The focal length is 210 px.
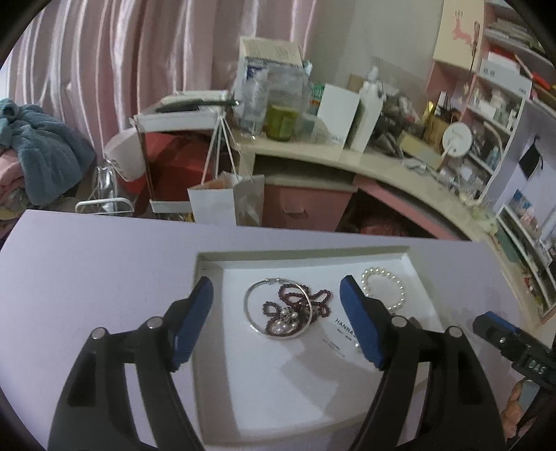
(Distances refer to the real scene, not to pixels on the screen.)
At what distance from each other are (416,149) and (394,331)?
35.83 inches

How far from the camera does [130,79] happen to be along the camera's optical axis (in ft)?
1.669

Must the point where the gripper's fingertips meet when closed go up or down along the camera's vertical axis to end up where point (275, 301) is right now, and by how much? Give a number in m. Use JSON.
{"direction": "down", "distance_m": 0.044}

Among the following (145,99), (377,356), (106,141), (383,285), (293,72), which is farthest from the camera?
(106,141)

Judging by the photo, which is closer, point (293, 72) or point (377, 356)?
point (377, 356)

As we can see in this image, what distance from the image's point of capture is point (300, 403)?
14.2 centimetres

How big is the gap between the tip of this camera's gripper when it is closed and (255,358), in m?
0.098

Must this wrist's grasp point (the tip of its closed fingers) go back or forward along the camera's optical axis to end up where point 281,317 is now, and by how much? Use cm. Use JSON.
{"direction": "forward", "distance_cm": 7.0}

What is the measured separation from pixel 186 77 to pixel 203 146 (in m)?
0.323

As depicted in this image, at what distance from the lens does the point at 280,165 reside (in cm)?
62.9

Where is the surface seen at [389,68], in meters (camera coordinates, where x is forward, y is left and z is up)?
(0.674, -0.511, 0.724)

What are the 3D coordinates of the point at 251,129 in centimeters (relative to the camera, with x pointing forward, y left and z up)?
(51.9, 6.9, 25.7)

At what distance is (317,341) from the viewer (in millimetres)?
191

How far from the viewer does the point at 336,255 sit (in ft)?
0.855

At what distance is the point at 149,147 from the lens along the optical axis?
48.8cm

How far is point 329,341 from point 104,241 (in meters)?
0.310

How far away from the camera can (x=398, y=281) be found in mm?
260

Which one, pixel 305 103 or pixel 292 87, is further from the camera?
pixel 305 103

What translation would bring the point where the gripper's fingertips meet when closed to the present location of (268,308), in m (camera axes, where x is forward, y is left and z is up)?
(0.078, 0.009, -0.049)

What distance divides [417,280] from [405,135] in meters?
0.700

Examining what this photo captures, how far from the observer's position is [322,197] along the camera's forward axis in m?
0.669

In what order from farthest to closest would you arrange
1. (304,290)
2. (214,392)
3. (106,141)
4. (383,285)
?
(106,141)
(383,285)
(304,290)
(214,392)

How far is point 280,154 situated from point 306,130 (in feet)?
0.478

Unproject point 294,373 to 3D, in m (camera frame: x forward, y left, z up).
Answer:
(0.165, -0.016, -0.136)

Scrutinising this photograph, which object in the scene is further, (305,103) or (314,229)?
(314,229)

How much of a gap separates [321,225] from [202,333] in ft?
2.105

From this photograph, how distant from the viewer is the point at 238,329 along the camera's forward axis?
7.42 inches
